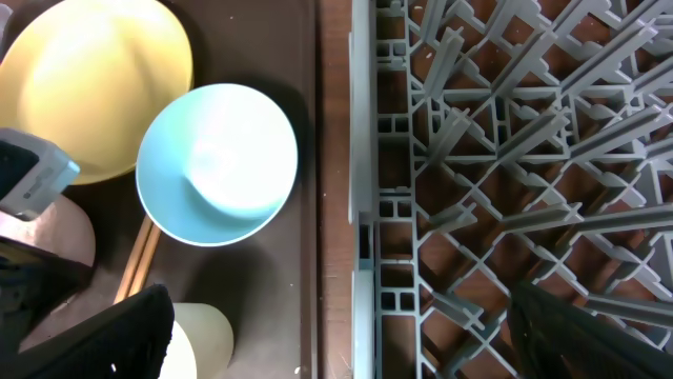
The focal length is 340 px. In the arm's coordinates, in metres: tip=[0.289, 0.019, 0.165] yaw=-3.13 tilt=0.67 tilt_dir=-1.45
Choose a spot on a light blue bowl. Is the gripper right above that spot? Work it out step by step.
Light blue bowl: pixel (225, 121)
Spot straight below the gripper: (347, 295)
Offset right in the picture: about -0.103 m
Offset up in the picture: about 0.129 m
Picture right, in the arm's axes = (cos(yaw), sin(yaw)) = (cos(-3.13), sin(-3.13)) = (-1.000, -0.012)
Picture up, in the arm's axes = (-sin(yaw), cos(yaw)) = (0.012, -1.000)
Move = offset right * picture right + offset up * picture up = -0.103 * (-1.000, -0.012) + 0.129 * (0.012, -1.000) = (0.105, -0.128) m
Target = tip + move = (0.289, 0.019) + (0.105, -0.128) = (0.394, -0.109) m
Distance to move = sqrt(0.105^2 + (-0.128)^2) = 0.166 m
Lined up (within 0.02 m)? 0.166 >= 0.02, so no
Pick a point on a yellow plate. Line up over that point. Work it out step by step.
Yellow plate: pixel (97, 64)
Spot straight below the gripper: (347, 295)
Offset right in the picture: about -0.239 m
Offset up in the picture: about 0.199 m
Picture right, in the arm's axes = (cos(yaw), sin(yaw)) = (cos(-3.13), sin(-3.13)) = (-1.000, -0.012)
Picture up, in the arm's axes = (-sin(yaw), cos(yaw)) = (0.012, -1.000)
Move = offset right * picture right + offset up * picture up = -0.239 * (-1.000, -0.012) + 0.199 * (0.012, -1.000) = (0.241, -0.196) m
Target = tip + move = (0.289, 0.019) + (0.241, -0.196) = (0.530, -0.177) m
Distance to move = sqrt(0.241^2 + (-0.196)^2) = 0.311 m
Lined up to begin with (within 0.02 m)? 0.311 >= 0.02, so no
